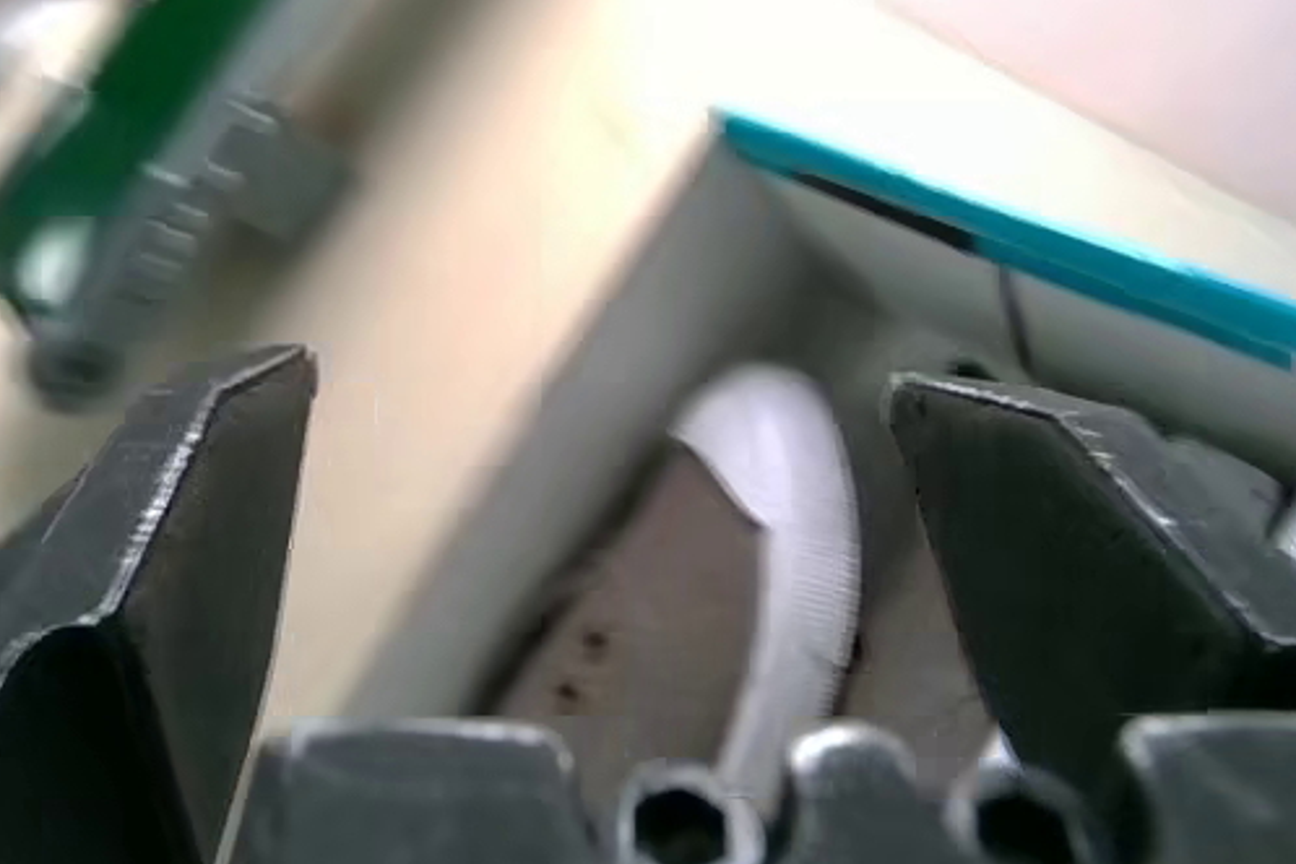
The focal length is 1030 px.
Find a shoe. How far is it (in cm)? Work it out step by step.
Position in the image: (701, 638)
Endpoints: (609, 539), (838, 680)
Span in the image = sqrt((838 - 609)**2 + (680 - 539)**2) = 269 px
Real span ~ 6.1 cm
Depth = focal length * real span / span in the image = 1030 * 6.1 / 269 = 23.4 cm
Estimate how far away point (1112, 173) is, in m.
0.253
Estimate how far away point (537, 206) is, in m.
0.346
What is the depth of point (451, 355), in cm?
33.5
